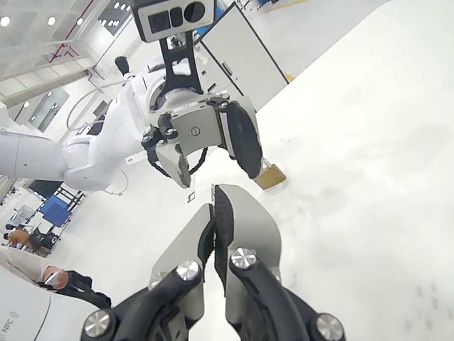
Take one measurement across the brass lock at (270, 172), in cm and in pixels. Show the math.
Physical size ~ 4.1 cm
Opposite edges: (258, 185), (277, 166)
Size in the image = sqrt((277 - 258)**2 + (185 - 166)**2) = 27 px
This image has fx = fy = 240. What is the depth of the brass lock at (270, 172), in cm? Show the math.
Distance = focal length * physical size / size in the image = 240 * 4.1 / 27 = 36.4 cm
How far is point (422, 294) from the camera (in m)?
0.171
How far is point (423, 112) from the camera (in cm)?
26.9
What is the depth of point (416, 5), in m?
0.404
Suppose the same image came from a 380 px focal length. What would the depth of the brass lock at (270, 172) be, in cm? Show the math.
Distance = focal length * physical size / size in the image = 380 * 4.1 / 27 = 57.7 cm
